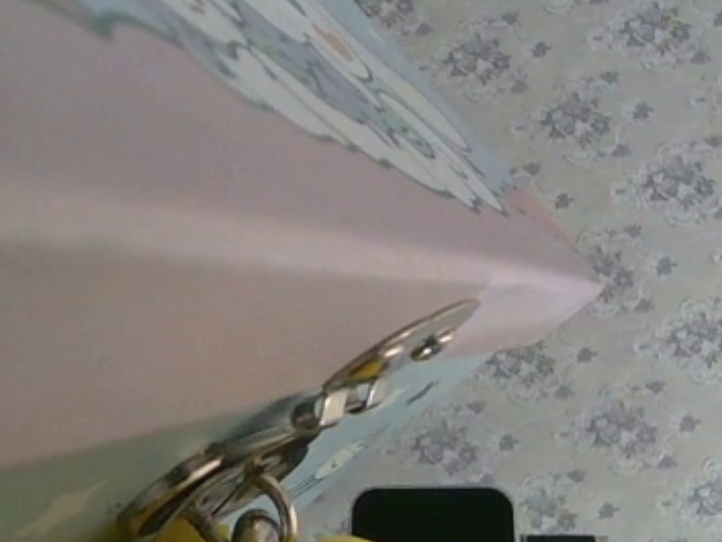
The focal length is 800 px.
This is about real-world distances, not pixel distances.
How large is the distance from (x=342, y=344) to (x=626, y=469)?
1.948 feet

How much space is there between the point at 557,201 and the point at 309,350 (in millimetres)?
580

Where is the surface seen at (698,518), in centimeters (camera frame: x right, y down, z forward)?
(24.4, 18.1, 61.9)

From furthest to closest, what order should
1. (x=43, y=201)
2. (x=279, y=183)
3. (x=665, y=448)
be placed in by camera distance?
(x=665, y=448) → (x=279, y=183) → (x=43, y=201)

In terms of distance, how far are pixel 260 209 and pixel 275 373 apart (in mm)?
19

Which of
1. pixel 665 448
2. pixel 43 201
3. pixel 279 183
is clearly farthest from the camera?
pixel 665 448

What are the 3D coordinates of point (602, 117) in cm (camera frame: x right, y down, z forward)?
(17.9, -11.5, 63.4)

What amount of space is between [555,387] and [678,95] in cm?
23.7

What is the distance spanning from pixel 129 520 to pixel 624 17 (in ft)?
2.11

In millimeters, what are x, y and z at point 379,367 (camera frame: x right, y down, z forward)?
(2, 10, 85)

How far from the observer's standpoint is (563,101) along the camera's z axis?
2.081ft

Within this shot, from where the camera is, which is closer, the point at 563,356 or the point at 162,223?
the point at 162,223

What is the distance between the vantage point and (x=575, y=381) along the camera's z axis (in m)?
0.62

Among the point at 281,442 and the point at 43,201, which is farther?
the point at 281,442

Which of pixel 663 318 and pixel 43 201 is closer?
pixel 43 201

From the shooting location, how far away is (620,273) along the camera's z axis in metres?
0.63

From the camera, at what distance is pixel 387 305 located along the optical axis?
0.08 metres

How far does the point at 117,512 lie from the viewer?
0.07 metres

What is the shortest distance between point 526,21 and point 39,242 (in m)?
0.64

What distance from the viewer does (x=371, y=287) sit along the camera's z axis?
0.07m

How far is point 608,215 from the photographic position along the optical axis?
0.63 meters

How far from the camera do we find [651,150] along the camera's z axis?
63.3cm

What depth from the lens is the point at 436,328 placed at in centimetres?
9.1
